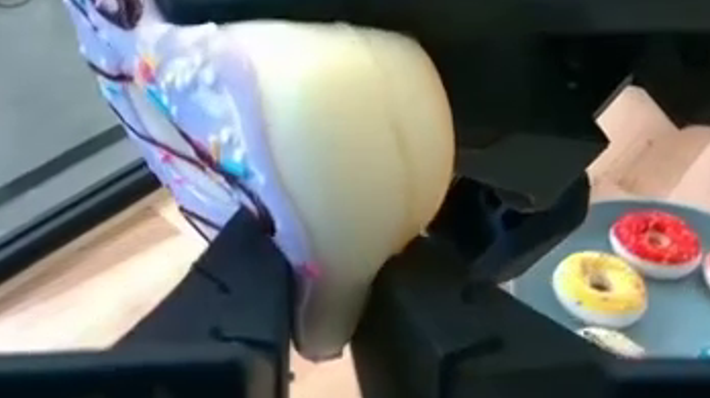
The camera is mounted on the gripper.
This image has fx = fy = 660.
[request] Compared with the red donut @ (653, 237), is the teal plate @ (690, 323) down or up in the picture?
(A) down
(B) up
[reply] (A) down
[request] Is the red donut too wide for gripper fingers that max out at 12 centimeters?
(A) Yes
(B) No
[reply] (B) No
